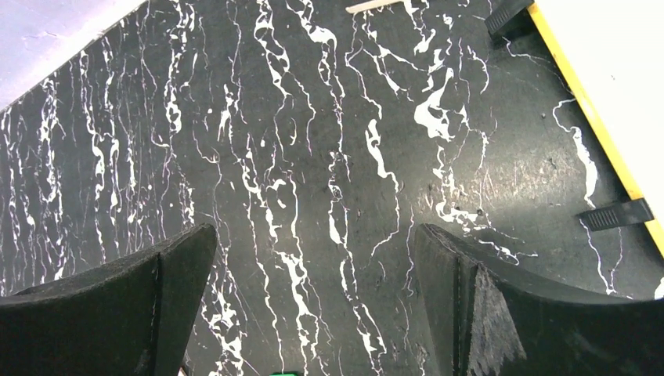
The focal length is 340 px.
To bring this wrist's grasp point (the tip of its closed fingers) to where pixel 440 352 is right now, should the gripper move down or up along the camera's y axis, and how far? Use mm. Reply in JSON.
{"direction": "down", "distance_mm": 40}

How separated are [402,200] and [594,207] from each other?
0.131m

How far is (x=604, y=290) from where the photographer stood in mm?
219

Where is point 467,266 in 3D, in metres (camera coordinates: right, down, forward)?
(0.038, 0.021, 0.096)

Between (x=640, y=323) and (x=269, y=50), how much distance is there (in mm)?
368

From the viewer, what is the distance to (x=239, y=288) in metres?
0.360

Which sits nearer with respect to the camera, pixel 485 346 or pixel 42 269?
pixel 485 346

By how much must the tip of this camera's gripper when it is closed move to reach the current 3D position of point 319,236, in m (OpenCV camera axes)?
(-0.004, 0.025, 0.169)

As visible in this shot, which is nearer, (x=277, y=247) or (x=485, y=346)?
(x=485, y=346)

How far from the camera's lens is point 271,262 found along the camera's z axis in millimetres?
343

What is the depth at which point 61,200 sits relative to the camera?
0.536 metres

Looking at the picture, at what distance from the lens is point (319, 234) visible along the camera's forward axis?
1.045 feet

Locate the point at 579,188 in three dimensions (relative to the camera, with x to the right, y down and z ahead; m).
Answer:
(0.167, -0.002, 0.227)

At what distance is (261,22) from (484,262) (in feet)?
1.167

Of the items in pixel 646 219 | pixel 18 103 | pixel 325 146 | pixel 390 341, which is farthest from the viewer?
pixel 18 103

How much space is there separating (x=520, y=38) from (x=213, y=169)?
1.046ft

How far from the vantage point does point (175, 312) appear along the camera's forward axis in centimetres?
10.9

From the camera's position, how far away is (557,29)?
213 millimetres

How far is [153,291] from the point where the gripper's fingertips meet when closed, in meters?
0.069

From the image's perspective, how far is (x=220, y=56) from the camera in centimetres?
39.0

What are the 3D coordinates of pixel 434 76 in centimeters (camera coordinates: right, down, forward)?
(8.4, -9.4, 27.6)

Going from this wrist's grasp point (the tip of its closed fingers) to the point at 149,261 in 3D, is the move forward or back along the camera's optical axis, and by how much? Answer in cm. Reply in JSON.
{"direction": "back", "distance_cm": 5.2}

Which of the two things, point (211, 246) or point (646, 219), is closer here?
point (211, 246)

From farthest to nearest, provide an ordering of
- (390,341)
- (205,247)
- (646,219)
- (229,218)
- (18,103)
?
1. (18,103)
2. (229,218)
3. (390,341)
4. (646,219)
5. (205,247)

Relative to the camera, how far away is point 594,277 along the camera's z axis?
0.222m

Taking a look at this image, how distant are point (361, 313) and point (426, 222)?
9.8cm

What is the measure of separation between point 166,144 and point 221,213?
0.129 meters
